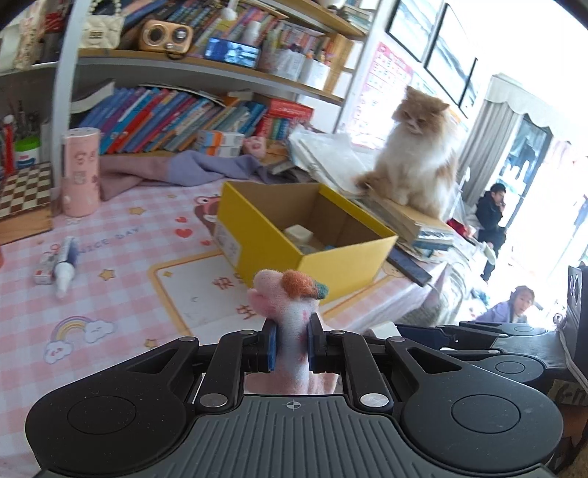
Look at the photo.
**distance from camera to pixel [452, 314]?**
It's 1435 millimetres away.

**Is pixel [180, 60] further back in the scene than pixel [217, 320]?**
Yes.

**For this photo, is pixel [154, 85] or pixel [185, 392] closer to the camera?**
Pixel [185, 392] is closest.

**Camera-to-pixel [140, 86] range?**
I'd estimate 542 millimetres.

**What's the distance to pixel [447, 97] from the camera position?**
About 1924 millimetres from the camera.

